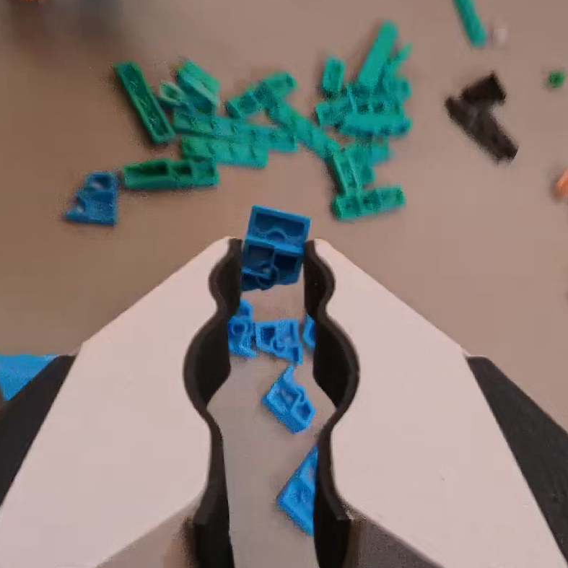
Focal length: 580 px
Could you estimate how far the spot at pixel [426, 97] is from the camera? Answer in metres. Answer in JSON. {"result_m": 0.264}
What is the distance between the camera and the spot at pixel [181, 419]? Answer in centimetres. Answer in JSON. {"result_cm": 8.3}
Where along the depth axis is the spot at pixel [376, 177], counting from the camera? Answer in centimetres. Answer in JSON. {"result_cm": 23.8}
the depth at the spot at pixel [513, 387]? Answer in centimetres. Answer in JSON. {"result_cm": 9.0}
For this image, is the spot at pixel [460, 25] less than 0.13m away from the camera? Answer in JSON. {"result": false}
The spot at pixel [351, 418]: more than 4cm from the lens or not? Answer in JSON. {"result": true}
